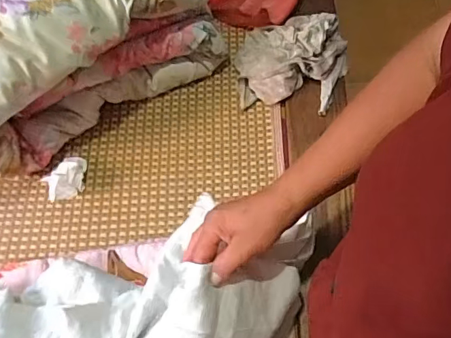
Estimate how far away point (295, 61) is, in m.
0.723
